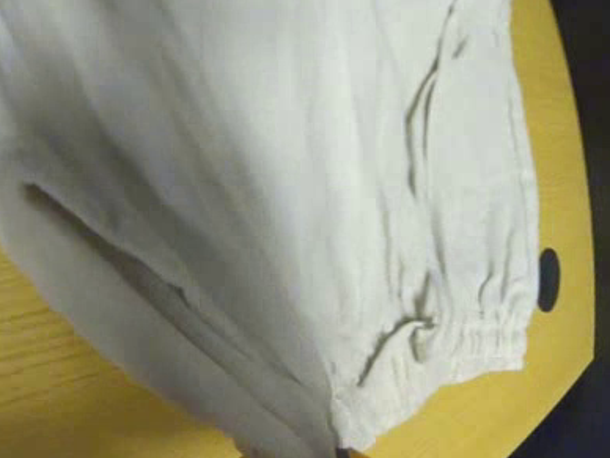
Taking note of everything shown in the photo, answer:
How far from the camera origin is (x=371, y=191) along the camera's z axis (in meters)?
0.204

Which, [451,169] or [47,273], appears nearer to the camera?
[47,273]

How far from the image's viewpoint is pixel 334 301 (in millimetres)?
187

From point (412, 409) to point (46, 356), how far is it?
17.0 centimetres

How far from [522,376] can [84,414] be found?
1.014 ft

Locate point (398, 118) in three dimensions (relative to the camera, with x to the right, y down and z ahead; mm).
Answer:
(43, -57, 223)

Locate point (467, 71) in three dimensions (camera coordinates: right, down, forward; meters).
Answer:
(0.095, -0.104, 0.271)

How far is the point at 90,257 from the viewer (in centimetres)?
12.2

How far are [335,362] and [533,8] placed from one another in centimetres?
41.4

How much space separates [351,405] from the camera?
0.193m

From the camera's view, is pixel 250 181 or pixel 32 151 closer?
pixel 32 151

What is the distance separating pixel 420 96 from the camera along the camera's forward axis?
23.6 centimetres

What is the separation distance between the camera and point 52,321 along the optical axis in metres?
0.127

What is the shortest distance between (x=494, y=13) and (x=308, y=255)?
0.816 feet

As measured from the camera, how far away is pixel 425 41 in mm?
247

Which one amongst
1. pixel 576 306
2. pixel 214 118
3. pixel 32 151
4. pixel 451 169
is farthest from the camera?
pixel 576 306

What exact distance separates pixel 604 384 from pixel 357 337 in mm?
459

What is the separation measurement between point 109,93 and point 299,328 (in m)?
0.107

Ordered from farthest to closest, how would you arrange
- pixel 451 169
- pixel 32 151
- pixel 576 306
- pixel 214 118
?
pixel 576 306
pixel 451 169
pixel 214 118
pixel 32 151

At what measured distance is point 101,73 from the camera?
0.129 m

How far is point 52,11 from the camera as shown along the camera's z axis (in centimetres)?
11.9

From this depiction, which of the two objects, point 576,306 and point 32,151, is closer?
point 32,151

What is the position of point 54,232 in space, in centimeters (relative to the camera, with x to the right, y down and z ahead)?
(-6.4, 0.1, 11.7)
